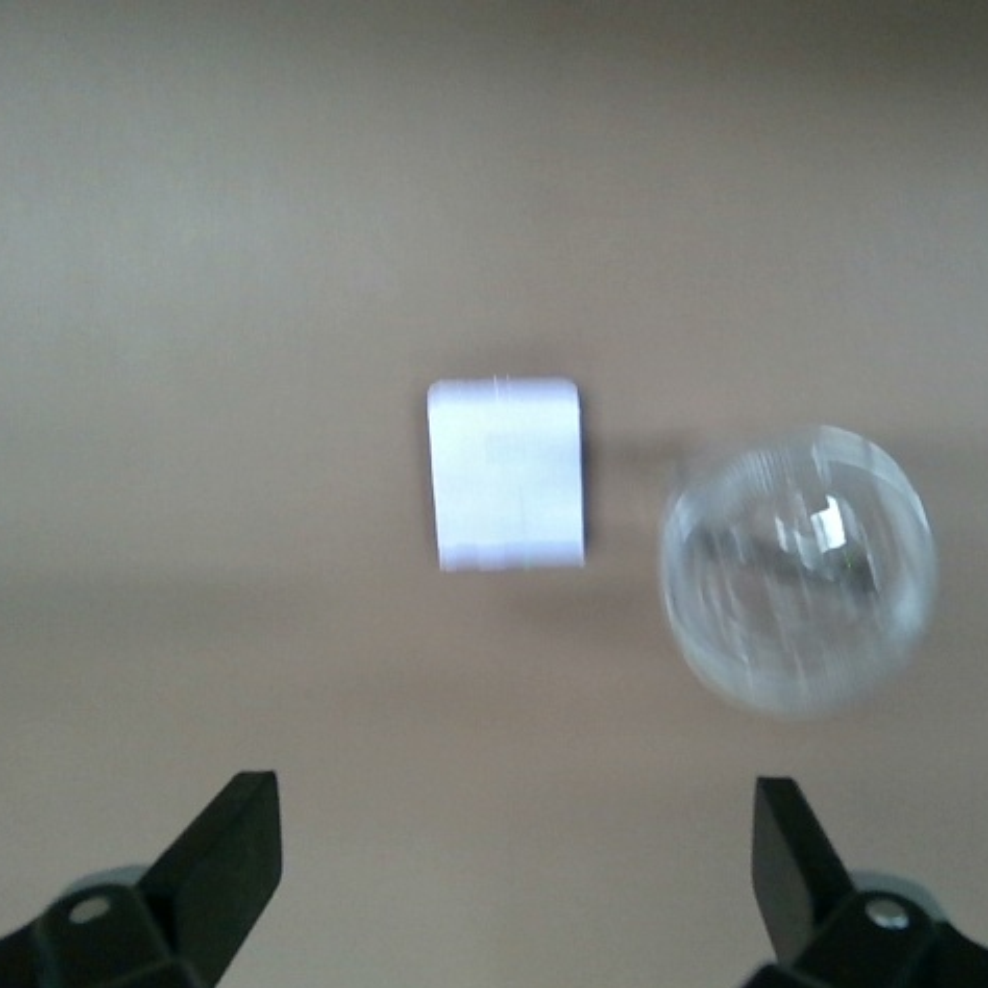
Q1. Quick one: is the small shiny square marker under 0.2 meters wide?
A1. Yes.

Q2. How far back from the lens is the small shiny square marker (m)?
A2. Approximately 0.409 meters.

